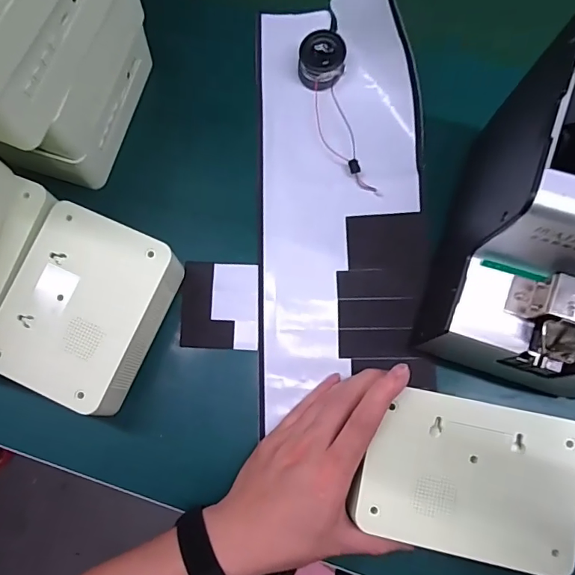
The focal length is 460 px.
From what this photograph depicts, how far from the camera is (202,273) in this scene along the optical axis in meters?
0.39

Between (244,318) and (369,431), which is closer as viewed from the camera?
(369,431)

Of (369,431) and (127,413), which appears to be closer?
(369,431)

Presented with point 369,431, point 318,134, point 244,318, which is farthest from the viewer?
point 318,134

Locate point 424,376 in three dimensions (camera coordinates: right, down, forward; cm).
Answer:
(10.7, 7.3, 37.4)

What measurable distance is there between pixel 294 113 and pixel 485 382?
0.906ft

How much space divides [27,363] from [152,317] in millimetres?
98

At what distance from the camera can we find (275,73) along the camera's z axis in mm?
435

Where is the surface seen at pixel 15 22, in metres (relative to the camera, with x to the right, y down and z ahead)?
(-0.151, -0.144, 0.254)

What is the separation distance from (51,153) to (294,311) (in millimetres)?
224

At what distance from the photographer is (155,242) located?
13.28 inches

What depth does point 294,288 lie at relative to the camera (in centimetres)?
38.5

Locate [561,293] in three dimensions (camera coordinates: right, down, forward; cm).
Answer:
(15.8, 0.6, 29.2)

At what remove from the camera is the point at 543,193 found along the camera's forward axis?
262 mm

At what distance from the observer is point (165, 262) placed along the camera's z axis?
1.088 ft

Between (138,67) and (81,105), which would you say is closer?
(81,105)

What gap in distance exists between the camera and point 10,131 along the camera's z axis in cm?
28.5

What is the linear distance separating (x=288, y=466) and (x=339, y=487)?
0.04 metres

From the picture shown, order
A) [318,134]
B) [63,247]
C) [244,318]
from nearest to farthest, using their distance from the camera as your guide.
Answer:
1. [63,247]
2. [244,318]
3. [318,134]

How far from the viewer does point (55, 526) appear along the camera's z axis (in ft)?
3.27

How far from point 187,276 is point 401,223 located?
0.18 metres

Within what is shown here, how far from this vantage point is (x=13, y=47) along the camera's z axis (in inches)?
10.15

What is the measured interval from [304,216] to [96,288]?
0.18 metres
